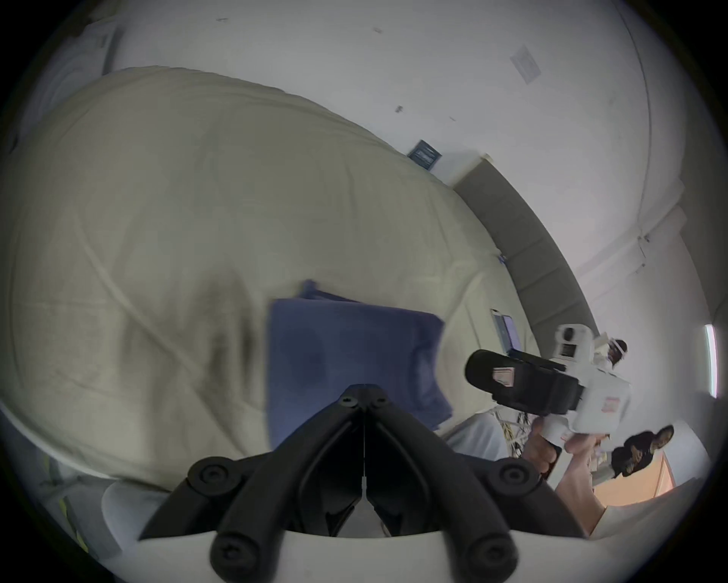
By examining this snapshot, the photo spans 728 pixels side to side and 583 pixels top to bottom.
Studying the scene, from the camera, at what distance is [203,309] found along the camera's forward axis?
0.169 meters

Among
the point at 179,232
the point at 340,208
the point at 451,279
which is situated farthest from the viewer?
the point at 451,279

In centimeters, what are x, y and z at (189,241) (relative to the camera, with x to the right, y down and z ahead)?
(-19.3, -5.6, 18.3)

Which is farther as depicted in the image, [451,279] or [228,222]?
[451,279]

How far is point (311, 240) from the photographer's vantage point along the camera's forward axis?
11.54 inches

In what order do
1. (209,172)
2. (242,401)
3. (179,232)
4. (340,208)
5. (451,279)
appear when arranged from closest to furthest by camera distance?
(242,401), (179,232), (209,172), (340,208), (451,279)

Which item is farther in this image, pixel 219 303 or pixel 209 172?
pixel 209 172

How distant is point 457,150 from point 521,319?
1033 mm

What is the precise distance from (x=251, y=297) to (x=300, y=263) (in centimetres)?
8.0

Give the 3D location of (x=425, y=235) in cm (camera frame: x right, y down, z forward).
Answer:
(16.1, -15.0, 54.0)

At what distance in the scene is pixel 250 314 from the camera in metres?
0.198

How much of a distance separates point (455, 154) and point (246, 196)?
51.82 inches

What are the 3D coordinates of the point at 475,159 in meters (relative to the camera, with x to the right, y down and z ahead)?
(0.723, -0.865, 1.109)

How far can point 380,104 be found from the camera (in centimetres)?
79.5

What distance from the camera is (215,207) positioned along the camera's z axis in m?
0.220

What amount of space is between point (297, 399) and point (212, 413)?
78 millimetres

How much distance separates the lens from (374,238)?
389 mm

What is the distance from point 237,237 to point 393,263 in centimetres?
26.0

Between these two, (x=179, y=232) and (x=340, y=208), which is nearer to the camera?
(x=179, y=232)

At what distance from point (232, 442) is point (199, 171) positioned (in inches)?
13.44

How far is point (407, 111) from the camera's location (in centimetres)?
83.7

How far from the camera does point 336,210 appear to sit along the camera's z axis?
0.361m

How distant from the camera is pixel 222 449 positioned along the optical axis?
0.122m
